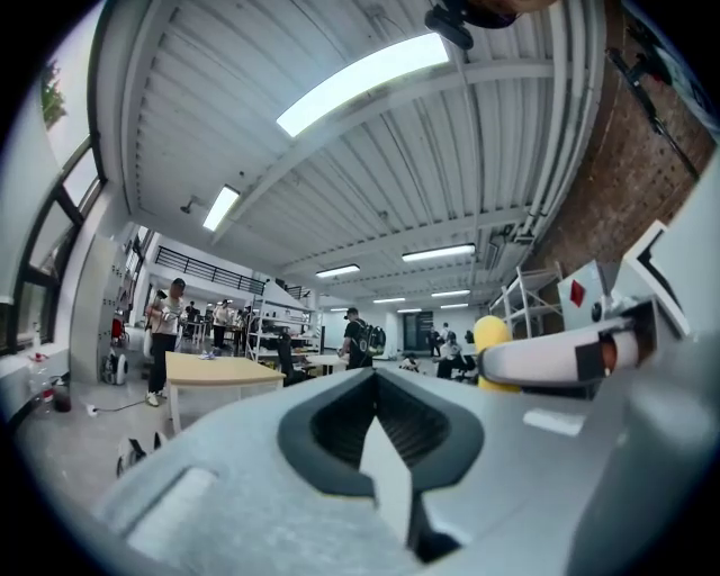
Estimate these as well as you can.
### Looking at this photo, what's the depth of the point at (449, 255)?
It's 327.4 cm away.

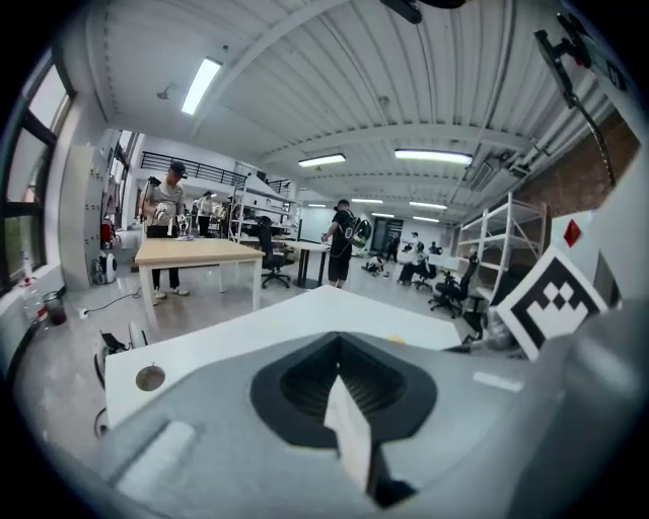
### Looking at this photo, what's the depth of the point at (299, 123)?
It's 197.0 cm away.

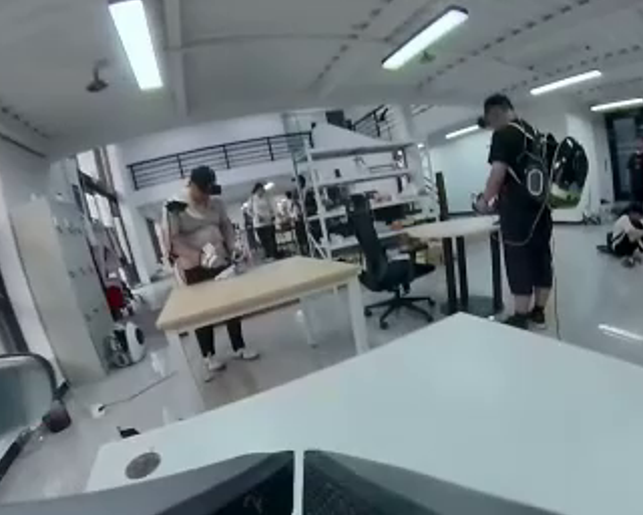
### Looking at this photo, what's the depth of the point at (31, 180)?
It's 242.7 cm away.

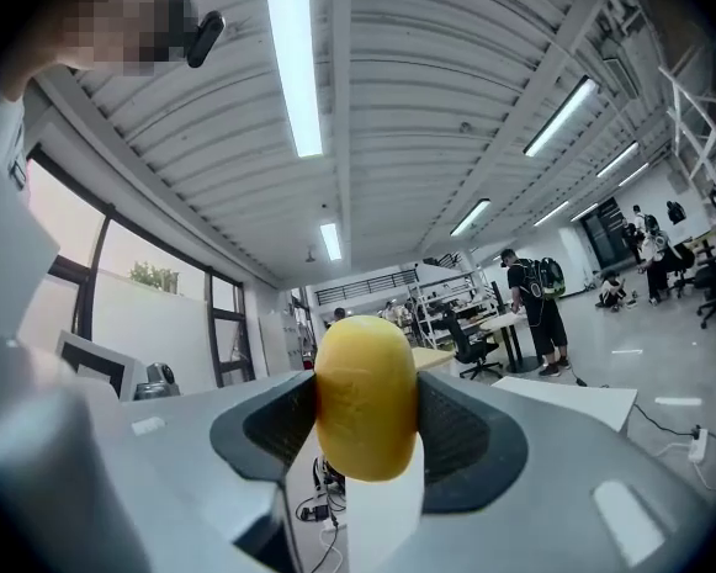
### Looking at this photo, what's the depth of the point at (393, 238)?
It's 362.5 cm away.

